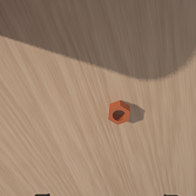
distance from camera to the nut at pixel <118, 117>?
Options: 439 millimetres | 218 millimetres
218 millimetres
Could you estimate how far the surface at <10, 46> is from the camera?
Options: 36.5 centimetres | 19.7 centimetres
19.7 centimetres
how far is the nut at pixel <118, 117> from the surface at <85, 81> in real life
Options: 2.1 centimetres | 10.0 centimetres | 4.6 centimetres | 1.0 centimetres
4.6 centimetres
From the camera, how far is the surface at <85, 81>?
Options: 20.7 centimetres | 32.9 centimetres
20.7 centimetres
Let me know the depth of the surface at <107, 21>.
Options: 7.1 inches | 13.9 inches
7.1 inches
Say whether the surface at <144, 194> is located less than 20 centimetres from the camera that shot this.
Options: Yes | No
No
